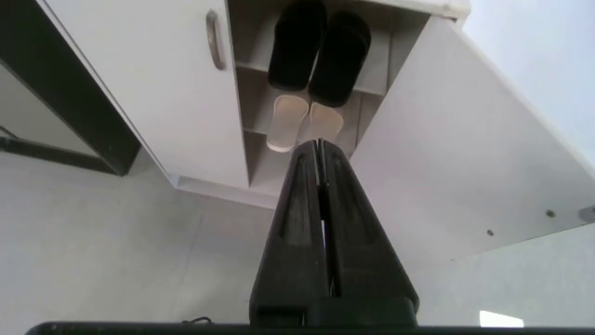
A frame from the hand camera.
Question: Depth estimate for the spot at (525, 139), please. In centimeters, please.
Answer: ~29.7 cm

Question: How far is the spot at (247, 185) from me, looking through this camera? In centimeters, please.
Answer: ~85.7 cm

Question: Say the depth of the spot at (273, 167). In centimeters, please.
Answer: ~87.2 cm

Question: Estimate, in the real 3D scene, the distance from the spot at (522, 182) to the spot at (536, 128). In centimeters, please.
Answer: ~6.5 cm

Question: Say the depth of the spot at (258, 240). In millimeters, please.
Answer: ~918 mm

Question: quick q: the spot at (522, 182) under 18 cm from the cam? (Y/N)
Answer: N

